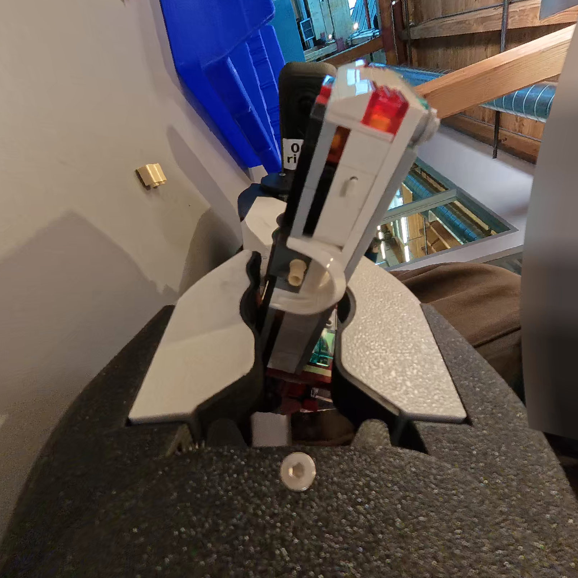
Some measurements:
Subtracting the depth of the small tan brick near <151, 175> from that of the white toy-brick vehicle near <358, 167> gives -97 mm.
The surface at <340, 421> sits 263 mm from the camera.
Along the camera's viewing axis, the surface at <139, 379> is 72 mm out.
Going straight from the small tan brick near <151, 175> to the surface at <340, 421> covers 240 mm.
